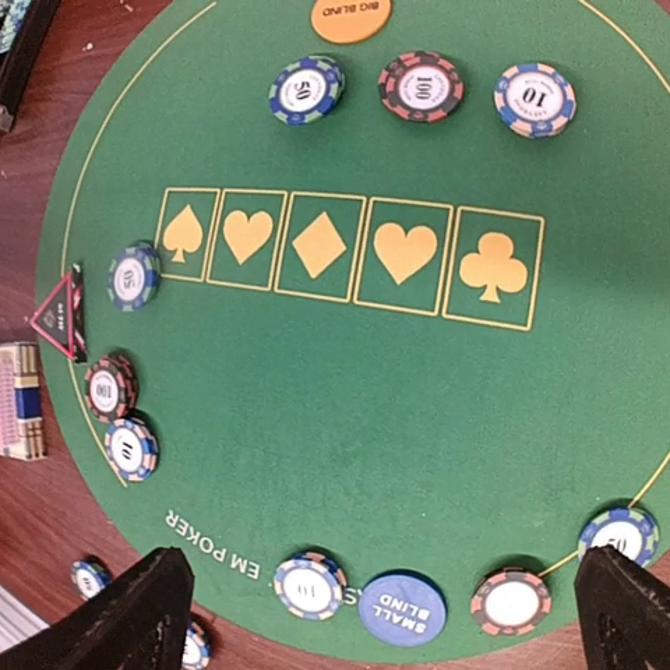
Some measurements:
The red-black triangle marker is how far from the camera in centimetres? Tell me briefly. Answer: I'd say 28.1 cm.
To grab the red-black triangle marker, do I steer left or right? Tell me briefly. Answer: Hmm, left.
